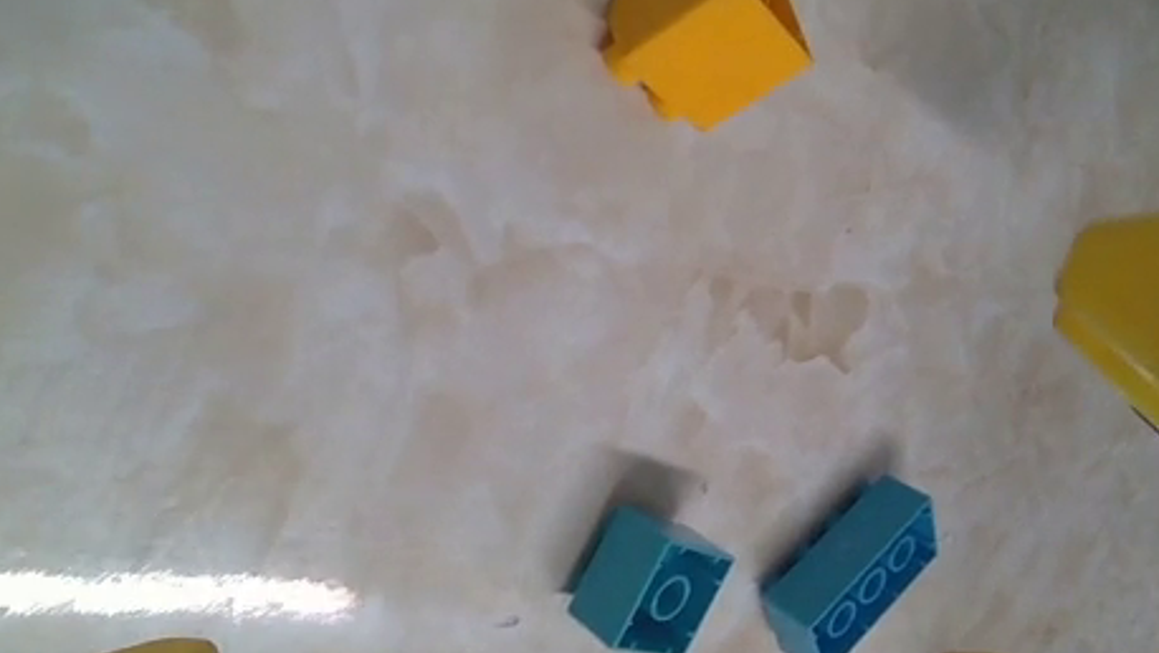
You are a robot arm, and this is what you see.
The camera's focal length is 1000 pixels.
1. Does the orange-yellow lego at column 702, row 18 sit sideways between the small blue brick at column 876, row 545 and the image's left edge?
yes
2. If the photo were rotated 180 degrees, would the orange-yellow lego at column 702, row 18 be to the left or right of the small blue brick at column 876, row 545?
right
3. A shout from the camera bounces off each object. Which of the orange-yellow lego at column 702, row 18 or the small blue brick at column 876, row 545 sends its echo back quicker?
the orange-yellow lego
